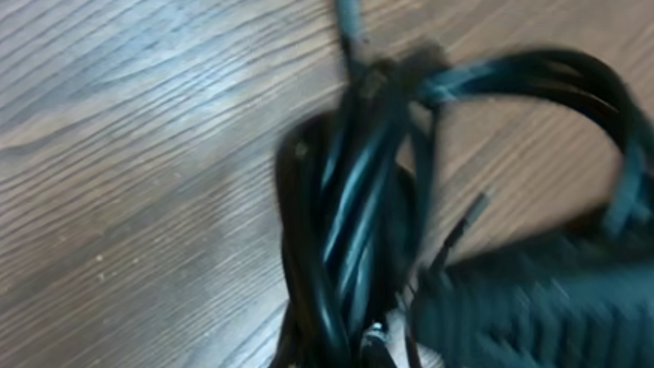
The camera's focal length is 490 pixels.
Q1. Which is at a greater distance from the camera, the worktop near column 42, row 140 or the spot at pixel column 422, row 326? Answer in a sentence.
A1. I think the worktop near column 42, row 140.

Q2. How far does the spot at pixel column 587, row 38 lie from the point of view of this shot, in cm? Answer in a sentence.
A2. I'd say 38.5 centimetres.

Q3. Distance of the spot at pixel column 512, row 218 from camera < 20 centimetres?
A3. no

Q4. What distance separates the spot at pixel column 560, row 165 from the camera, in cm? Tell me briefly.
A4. Roughly 38.8 centimetres from the viewpoint.

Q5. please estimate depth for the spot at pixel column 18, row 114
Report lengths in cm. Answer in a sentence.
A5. I'd say 26.7 centimetres.

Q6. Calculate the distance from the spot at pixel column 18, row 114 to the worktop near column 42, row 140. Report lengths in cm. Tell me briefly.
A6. Roughly 1.7 centimetres in a straight line.

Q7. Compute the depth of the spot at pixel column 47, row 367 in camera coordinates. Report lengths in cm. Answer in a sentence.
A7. The spot at pixel column 47, row 367 sits about 28.3 centimetres away.

